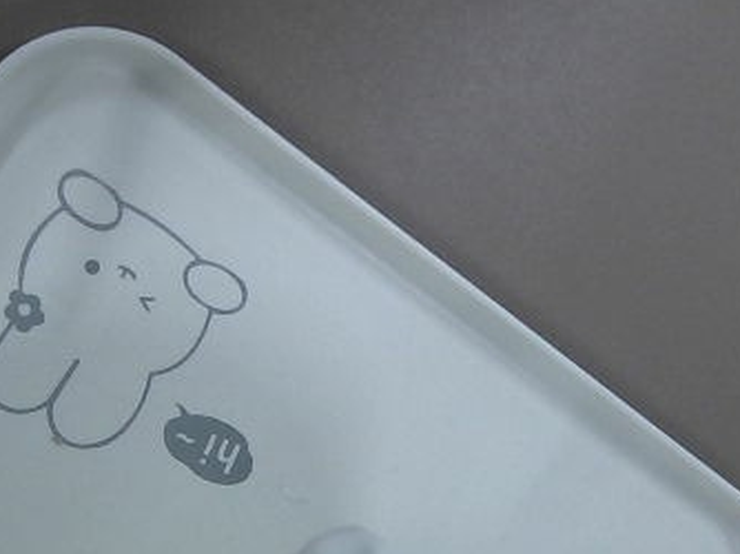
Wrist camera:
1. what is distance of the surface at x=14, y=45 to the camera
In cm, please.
approx. 26.2 cm
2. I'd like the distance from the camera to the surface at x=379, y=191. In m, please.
approx. 0.311 m
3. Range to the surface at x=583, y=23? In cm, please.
approx. 34.2 cm
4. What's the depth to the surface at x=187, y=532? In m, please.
approx. 0.285 m
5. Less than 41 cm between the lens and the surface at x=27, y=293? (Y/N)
Y
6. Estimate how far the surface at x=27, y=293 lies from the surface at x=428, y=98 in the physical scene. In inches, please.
approx. 5.2 in
